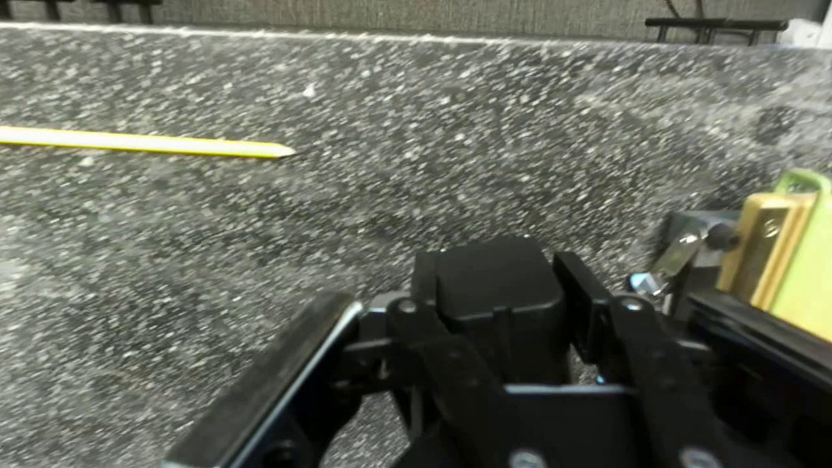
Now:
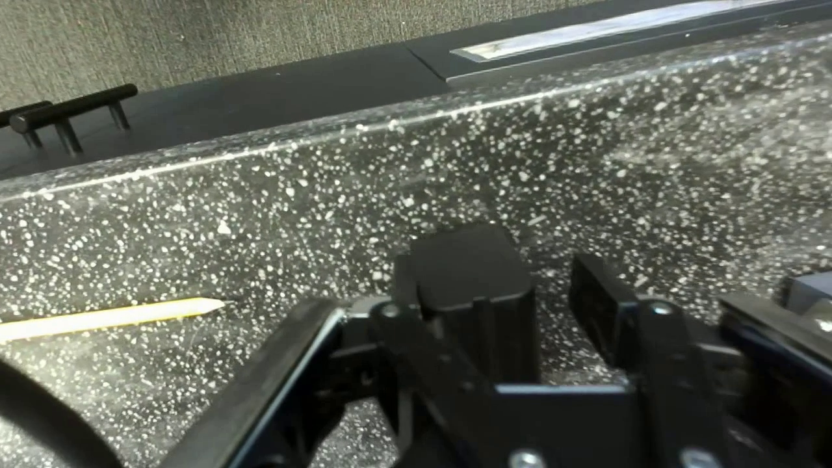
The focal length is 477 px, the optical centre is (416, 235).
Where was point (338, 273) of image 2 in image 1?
[381, 147]
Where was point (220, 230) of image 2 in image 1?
[305, 92]
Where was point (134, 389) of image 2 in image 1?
[194, 216]
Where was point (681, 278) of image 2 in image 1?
[607, 199]
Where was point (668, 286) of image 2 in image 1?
[598, 204]
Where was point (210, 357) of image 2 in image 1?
[265, 199]
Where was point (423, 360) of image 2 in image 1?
on the gripper
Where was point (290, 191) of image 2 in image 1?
[366, 73]
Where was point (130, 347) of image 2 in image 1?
[204, 178]
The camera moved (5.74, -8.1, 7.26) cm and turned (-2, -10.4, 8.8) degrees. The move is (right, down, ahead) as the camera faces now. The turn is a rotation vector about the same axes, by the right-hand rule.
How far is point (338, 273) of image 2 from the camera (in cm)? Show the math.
In image 1: (381, 147)
Lens distortion: small
Without the rotation = (381, 147) rotated by (2, 10.4, -8.8) degrees = (453, 129)
Shift in y = 129 − 273 = -144 px
Pixels from centre = 129 − 235 = -106 px
Depth = (focal length × move down − pixels from centre × move ahead) ÷ shift = (477 × (-8.1) − (-106) × 7.26) ÷ (-144) = (-3863.7 − (-769.56)) ÷ (-144) = -3094.14 ÷ (-144) = 21.5 cm
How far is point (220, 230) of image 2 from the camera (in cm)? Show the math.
In image 1: (305, 92)
Lens distortion: small
Without the rotation = (305, 92) rotated by (2, 10.4, -8.8) degrees = (371, 90)
Shift in x = 371 − 220 = 151 px
Pixels from centre = 371 − 416 = -45 px
Depth = (focal length × move right − pixels from centre × move ahead) ÷ shift = (477 × 5.74 − (-45) × 7.26) ÷ 151 = (2737.98 − (-326.7)) ÷ 151 = 3064.68 ÷ 151 = 20.3 cm
